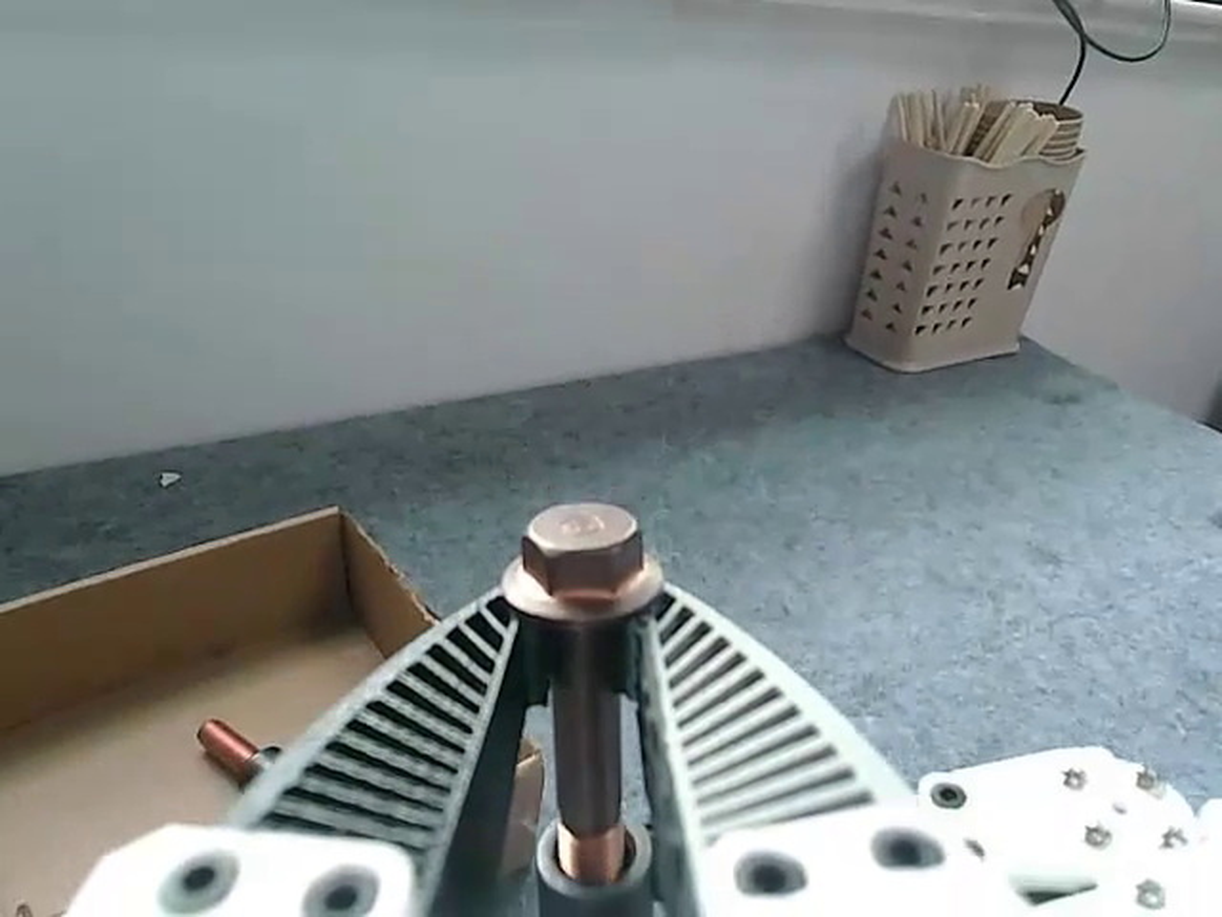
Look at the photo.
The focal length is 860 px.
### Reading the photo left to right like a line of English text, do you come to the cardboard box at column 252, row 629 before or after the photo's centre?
before

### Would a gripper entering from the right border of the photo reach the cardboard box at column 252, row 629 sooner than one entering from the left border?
no

